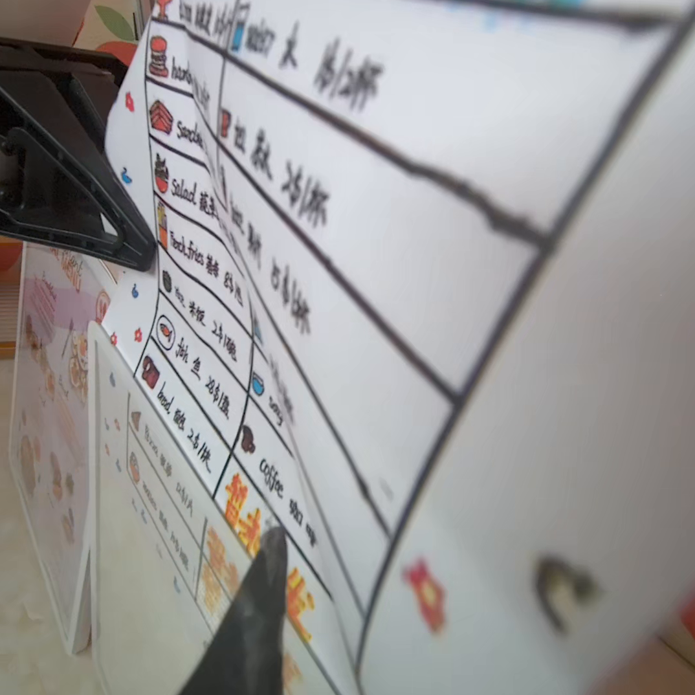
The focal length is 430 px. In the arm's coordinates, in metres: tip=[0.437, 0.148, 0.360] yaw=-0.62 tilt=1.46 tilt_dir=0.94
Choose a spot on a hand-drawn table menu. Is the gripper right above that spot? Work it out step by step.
Hand-drawn table menu: pixel (382, 99)
Where the gripper would land: (334, 551)
Offset right in the image ≈ -0.005 m (measured parallel to the ground, though from here the point appears right of the landing spot)
Offset up in the image ≈ 0.012 m
Image right, in the arm's axes = (cos(yaw), sin(yaw)) = (cos(-0.62), sin(-0.62)) = (0.814, -0.581)
Image up, in the arm's axes = (-sin(yaw), cos(yaw)) = (0.581, 0.814)
Move = offset right · image right + offset up · image up = -0.005 · (0.814, -0.581) + 0.012 · (0.581, 0.814) = (0.003, 0.013) m
Target = tip + move = (0.437, 0.148) + (0.003, 0.013) = (0.440, 0.161) m
Length of the move = √(0.003² + 0.013²) = 0.013 m
Lined up (within 0.02 m)? 0.013 < 0.02, so yes
